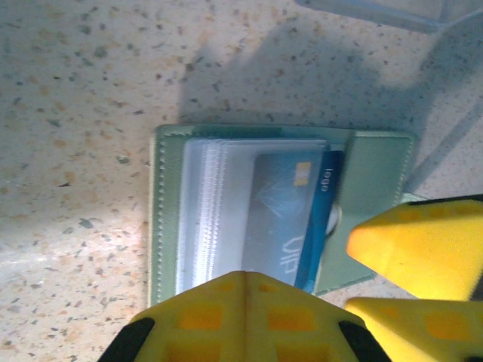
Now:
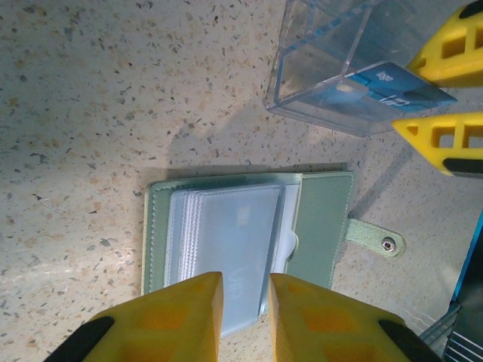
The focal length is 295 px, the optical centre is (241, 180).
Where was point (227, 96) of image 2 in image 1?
[237, 25]
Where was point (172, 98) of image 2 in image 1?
[159, 27]
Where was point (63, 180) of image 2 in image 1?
[15, 143]
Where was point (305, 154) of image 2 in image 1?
[344, 108]
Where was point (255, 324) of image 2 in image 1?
hidden
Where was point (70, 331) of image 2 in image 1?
[57, 330]
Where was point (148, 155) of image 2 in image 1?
[132, 108]
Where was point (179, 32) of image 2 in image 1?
out of view
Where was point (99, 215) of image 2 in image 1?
[74, 189]
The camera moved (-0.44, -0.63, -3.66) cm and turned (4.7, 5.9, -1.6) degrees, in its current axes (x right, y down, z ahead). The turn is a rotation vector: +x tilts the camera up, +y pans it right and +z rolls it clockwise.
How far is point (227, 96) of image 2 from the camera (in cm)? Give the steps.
In image 1: (237, 25)
Lens distortion: small
Corrected for the turn = (237, 25) rotated by (-4.7, -5.9, 1.6) degrees = (211, 53)
Parallax in y = 53 - 96 = -43 px
Pixels from centre = 53 - 180 = -127 px
Depth = (focal length × move down - pixels from centre × move ahead) / parallax = (295 × (-0.63) - (-127) × (-3.66)) / (-43) = (-185.85 - 464.82) / (-43) = -650.67 / (-43) = 15.1 cm
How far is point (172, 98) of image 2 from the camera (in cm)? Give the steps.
In image 1: (159, 27)
Lens distortion: small
Corrected for the turn = (159, 27) rotated by (-4.7, -5.9, 1.6) degrees = (133, 49)
Parallax in y = 49 - 98 = -49 px
Pixels from centre = 49 - 180 = -131 px
Depth = (focal length × move down - pixels from centre × move ahead) / parallax = (295 × (-0.63) - (-131) × (-3.66)) / (-49) = (-185.85 - 479.46) / (-49) = -665.31 / (-49) = 13.6 cm
